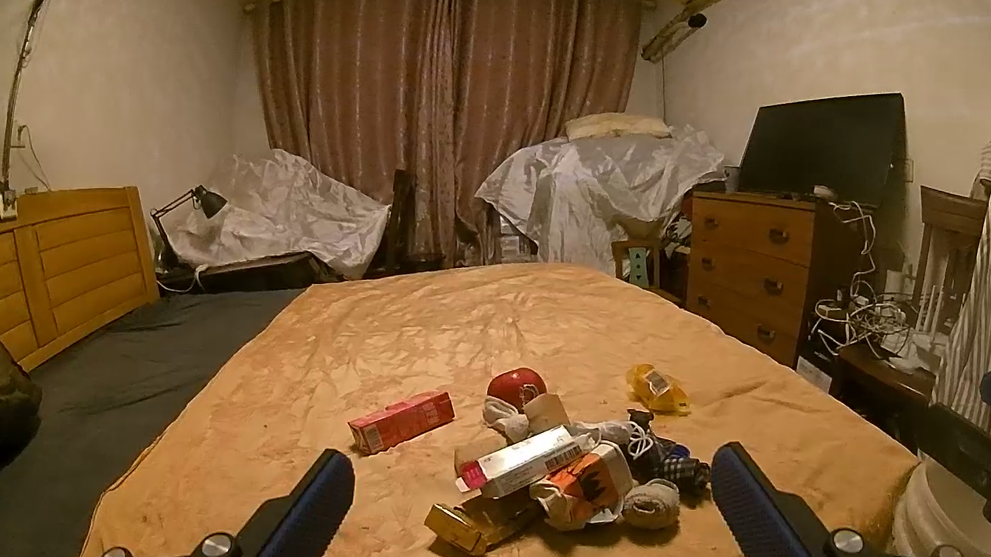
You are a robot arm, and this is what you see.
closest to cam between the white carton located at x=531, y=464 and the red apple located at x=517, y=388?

The white carton.

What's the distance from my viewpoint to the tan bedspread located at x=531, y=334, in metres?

Approx. 0.917 metres.

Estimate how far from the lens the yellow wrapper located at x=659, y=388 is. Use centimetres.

Approx. 56.8 centimetres.

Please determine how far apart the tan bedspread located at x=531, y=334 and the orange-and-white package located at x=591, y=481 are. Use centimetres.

Approx. 58.0 centimetres.

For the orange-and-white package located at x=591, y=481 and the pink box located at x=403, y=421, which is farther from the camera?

The pink box.

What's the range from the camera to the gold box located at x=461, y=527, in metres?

Approx. 0.333 metres.

